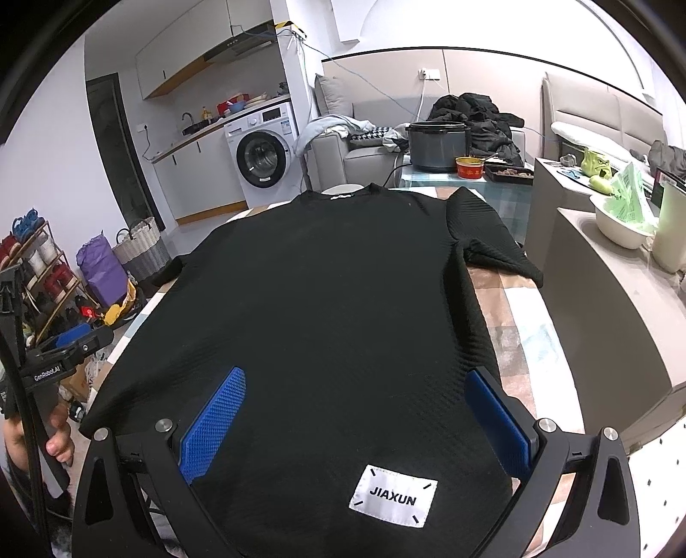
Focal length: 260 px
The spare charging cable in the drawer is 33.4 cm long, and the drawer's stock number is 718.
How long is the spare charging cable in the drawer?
33.4 cm
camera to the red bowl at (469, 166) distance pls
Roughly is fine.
945 mm
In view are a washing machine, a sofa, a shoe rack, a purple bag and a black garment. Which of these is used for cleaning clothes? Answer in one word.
Washer
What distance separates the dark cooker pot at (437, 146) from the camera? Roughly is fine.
1008 mm
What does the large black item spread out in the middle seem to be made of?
Textured, ribbed-looking fabric
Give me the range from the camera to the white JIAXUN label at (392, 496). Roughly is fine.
160 mm
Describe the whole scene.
A black short-sleeved top lies spread out on a table with a checked cover, and two dark gripper fingers with blue pads reach in from the bottom. Behind it are a kitchen area with a white front-loading washing machine, and a grey sofa with clothes on it. Shoes sit on a rack at the left, where a hand is holding another dark device, and a grey counter with a bowl stands at the right.
